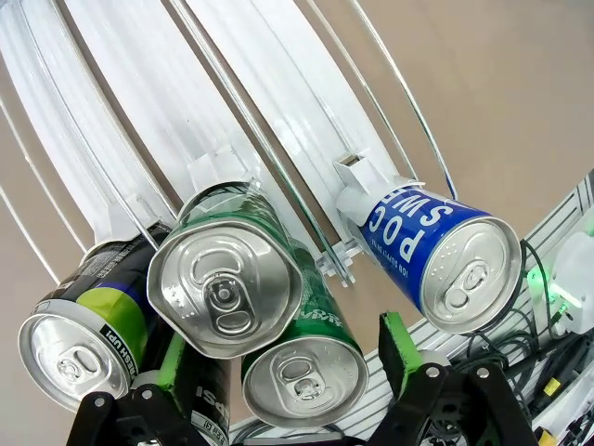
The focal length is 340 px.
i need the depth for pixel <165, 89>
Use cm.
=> Roughly 20.7 cm.
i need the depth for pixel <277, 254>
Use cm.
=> Roughly 10.7 cm.
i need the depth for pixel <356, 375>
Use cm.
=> Roughly 12.7 cm.
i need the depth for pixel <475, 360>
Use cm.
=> Roughly 47.8 cm.
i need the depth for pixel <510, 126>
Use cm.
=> Roughly 25.6 cm.
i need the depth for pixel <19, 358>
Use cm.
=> Roughly 24.5 cm.
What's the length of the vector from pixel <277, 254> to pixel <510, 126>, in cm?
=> ~27.2 cm
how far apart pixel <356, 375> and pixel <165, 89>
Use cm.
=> ~20.9 cm
